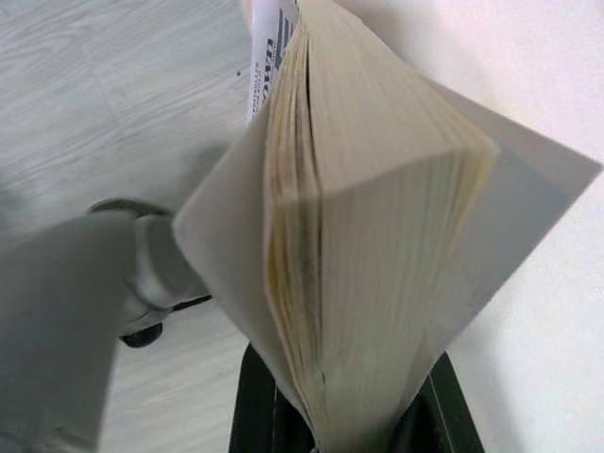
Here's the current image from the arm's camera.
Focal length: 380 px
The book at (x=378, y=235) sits 6 cm from the camera.
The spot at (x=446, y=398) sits 7 cm from the camera.
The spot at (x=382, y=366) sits 6 cm from the camera.
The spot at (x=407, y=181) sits 6 cm from the camera.
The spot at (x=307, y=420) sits 6 cm from the camera.
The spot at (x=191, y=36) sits 59 cm from the camera.
